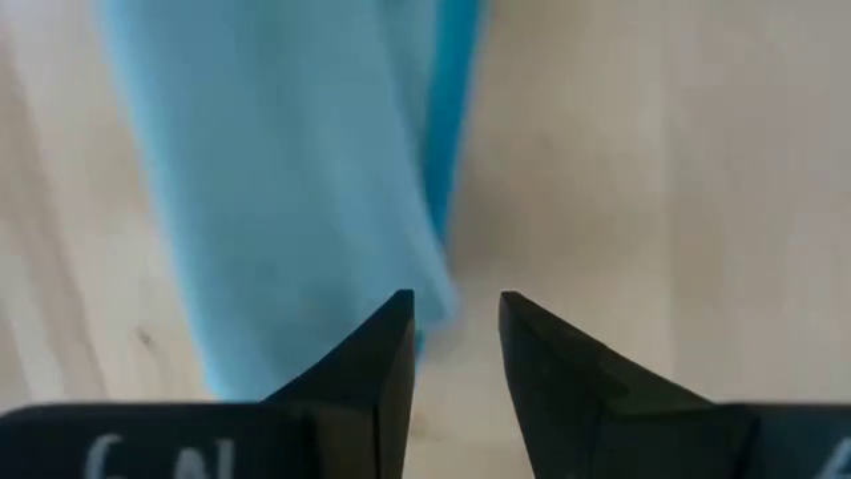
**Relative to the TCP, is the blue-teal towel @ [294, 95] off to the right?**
no

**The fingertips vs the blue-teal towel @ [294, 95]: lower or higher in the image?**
lower

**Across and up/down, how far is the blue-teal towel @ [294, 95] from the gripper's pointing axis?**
left by 5.5 cm and up by 5.1 cm

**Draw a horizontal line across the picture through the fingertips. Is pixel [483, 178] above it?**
yes

